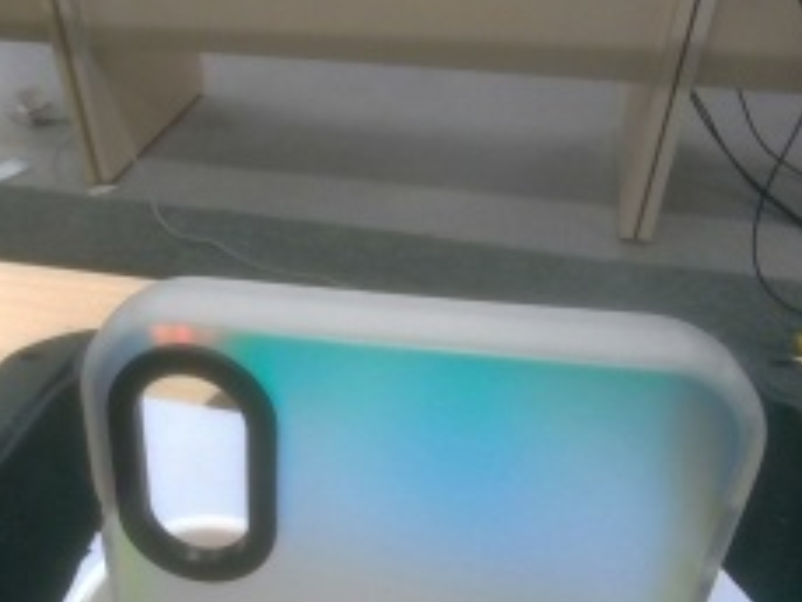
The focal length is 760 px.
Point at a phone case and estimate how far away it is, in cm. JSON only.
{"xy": [506, 449], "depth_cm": 7.9}
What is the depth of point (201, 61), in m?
2.158
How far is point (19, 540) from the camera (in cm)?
7.6
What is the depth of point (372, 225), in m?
1.610
